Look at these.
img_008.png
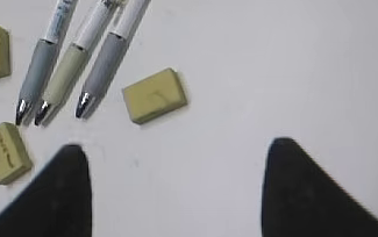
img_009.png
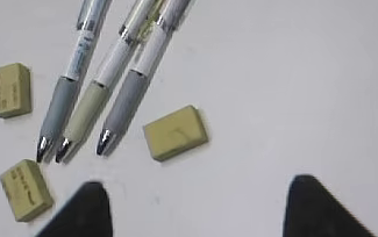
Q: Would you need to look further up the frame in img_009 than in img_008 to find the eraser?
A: no
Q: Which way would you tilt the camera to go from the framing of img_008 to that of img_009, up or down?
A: up
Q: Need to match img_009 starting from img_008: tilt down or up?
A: up
